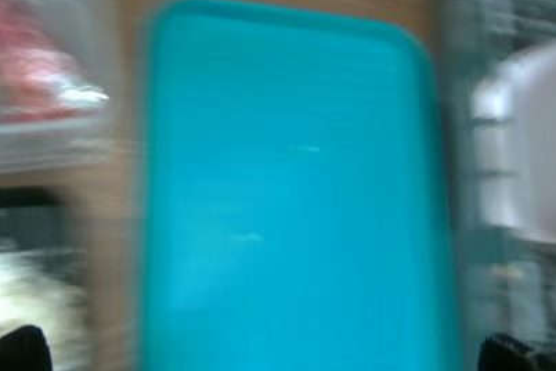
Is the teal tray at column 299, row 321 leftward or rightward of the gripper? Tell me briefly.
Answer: right
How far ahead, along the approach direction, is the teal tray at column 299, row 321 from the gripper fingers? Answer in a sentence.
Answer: The teal tray at column 299, row 321 is 26.1 centimetres ahead.
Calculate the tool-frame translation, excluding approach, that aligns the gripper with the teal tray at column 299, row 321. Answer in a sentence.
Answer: Go 3.2 centimetres to the right and 22.7 centimetres down.
